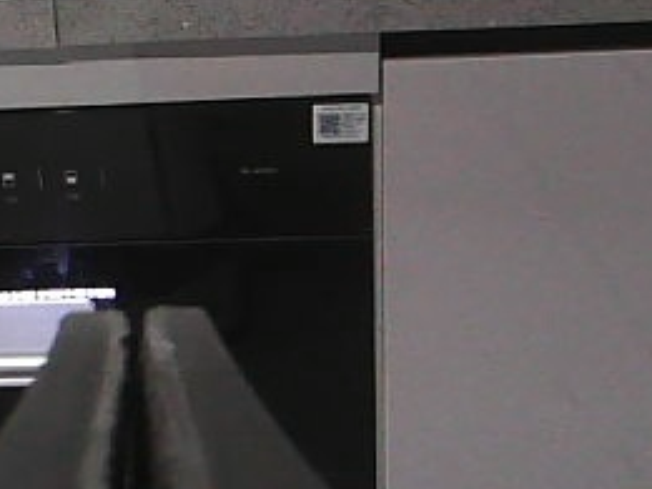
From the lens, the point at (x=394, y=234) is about ninety-five centimetres away.
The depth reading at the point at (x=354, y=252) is ninety-six centimetres.
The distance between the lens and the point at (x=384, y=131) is ninety-one centimetres.
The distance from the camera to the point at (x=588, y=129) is ninety-two centimetres.
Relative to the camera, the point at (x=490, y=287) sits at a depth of ninety-seven centimetres.
